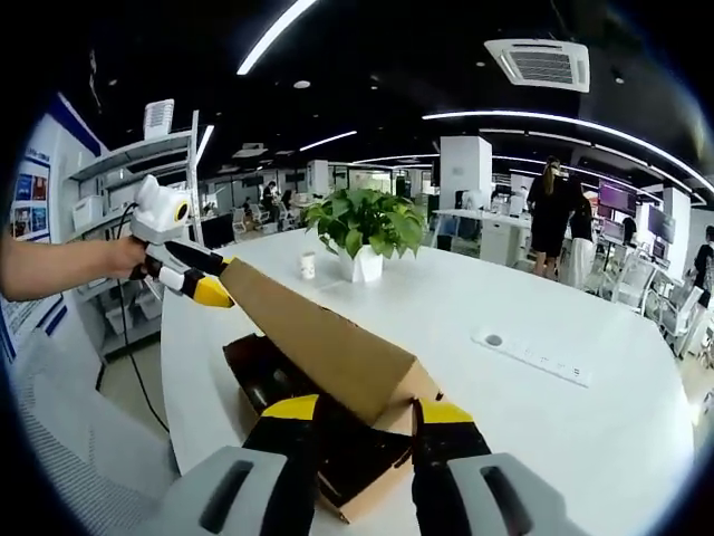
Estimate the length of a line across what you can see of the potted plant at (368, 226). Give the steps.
True size: about 22.8 cm
Opposite edges: (345, 190), (387, 257)
Apparent size = sqrt((387 - 345)^2 + (257 - 190)^2) = 79 px
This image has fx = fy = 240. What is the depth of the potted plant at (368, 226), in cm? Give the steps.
Depth = focal length * true size / apparent size = 240 * 22.8 / 79 = 69.3 cm
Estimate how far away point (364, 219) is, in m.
0.647
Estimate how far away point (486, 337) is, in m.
0.467
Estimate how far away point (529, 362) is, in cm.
37.6
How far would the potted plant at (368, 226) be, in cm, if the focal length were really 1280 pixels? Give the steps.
Depth = focal length * true size / apparent size = 1280 * 22.8 / 79 = 369.4 cm
